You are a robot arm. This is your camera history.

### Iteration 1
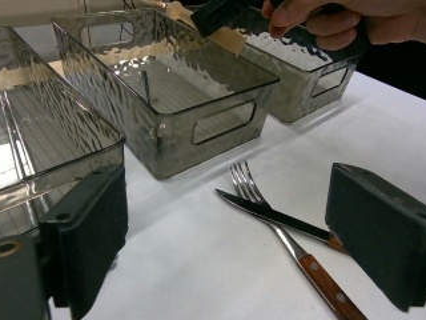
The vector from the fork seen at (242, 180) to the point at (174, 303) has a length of 138 mm.
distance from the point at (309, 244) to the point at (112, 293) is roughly 162 mm

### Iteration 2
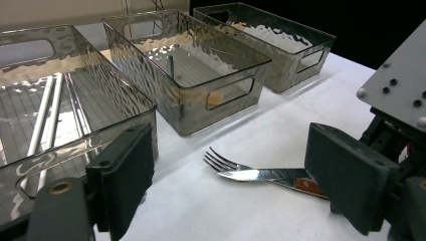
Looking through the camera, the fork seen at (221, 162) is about 260 mm away.
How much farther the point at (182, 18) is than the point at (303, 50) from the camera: 98 mm.
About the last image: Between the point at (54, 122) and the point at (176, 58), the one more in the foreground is the point at (54, 122).
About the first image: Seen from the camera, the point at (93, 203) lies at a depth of 71 mm.

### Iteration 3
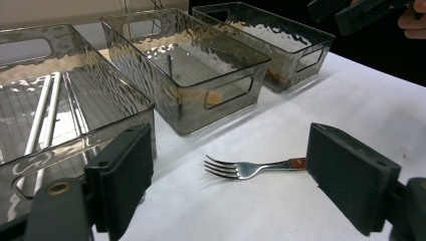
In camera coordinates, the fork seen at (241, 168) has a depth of 253 mm.
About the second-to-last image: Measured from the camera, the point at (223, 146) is 279 mm away.
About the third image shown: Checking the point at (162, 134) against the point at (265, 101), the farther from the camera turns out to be the point at (265, 101).
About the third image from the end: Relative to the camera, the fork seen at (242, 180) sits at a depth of 296 mm.
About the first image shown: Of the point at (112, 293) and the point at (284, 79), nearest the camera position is the point at (112, 293).
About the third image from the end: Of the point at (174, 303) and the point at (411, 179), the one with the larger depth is the point at (411, 179).
